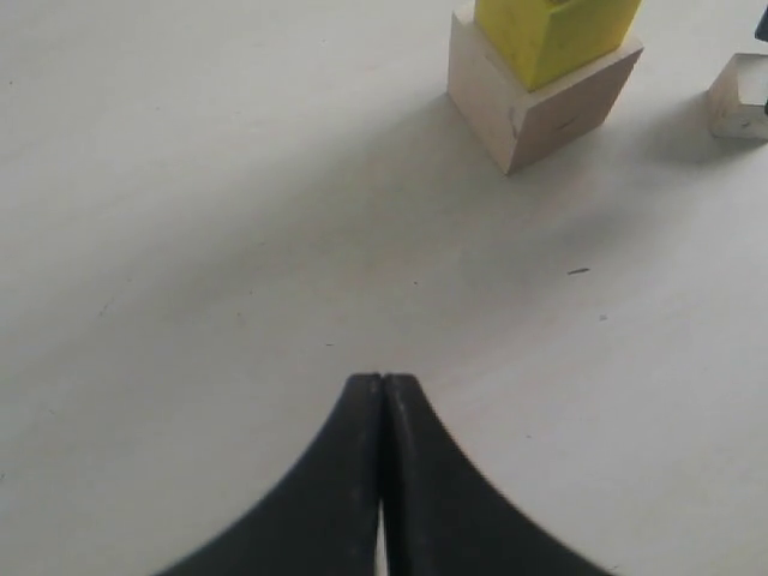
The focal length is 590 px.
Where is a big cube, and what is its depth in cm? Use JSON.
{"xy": [540, 101], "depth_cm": 32.7}
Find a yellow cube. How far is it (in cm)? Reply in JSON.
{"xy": [552, 31], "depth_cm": 28.7}
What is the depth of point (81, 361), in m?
0.375
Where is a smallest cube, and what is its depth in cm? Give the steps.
Pixel: (738, 96)
Edges: (737, 53), (737, 137)
Size in the image = 137 - 53 = 84 px
True size ≈ 5.3 cm
Depth = focal length * true size / size in the image = 590 * 5.3 / 84 = 37.2 cm
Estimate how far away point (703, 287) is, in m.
0.366
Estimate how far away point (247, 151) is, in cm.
41.8
